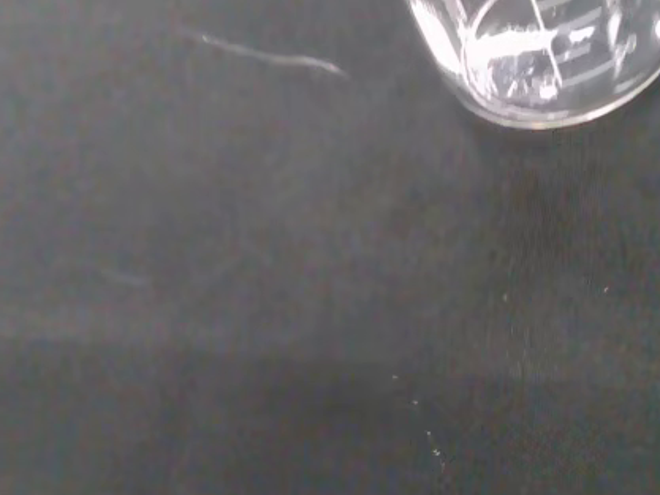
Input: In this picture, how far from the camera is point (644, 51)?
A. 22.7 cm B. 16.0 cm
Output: A.
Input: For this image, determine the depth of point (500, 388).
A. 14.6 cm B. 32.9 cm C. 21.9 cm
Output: C.
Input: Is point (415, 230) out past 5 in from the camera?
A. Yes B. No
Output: A.
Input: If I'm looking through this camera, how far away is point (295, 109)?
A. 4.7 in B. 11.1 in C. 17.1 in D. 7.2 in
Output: B.
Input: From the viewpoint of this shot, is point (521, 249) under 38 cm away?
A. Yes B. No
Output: A.
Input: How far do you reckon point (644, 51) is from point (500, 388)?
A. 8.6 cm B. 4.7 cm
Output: A.
